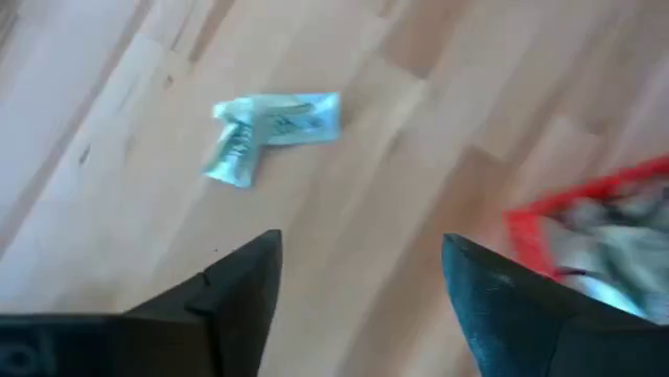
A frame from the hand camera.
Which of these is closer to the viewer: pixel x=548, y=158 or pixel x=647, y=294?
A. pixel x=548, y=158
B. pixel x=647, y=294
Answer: B
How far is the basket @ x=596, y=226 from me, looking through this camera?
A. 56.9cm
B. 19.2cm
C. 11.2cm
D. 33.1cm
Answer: B
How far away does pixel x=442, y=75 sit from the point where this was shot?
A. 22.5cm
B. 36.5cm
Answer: A
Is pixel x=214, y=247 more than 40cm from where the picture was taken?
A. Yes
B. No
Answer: B
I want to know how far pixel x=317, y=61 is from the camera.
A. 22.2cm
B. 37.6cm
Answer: A
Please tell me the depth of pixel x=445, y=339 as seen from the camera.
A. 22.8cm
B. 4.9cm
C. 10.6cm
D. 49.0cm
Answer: A
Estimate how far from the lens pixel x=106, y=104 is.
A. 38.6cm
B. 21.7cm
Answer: B
